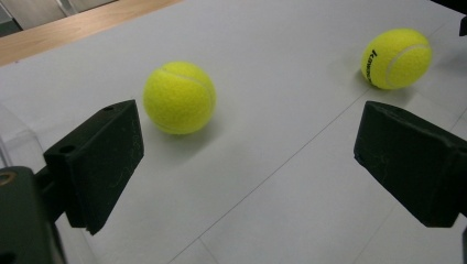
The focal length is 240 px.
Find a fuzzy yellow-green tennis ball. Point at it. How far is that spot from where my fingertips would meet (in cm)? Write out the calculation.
Where the fingertips would meet: at (243, 121), depth ≈ 10.8 cm
Fuzzy yellow-green tennis ball: at (395, 58), depth ≈ 24.7 cm
Ahead = object depth - fingertip depth = 24.7 - 10.8 = 13.9 cm
Right of the fingertips ≈ 16.5 cm
Down from the fingertips ≈ -7.2 cm
Total distance = √(ahead² + right² + down²) = √(13.9² + 16.5² + (-7.2)²) = 22.7 cm
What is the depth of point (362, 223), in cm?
19.9
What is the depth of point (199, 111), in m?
0.204
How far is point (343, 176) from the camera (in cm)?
22.2
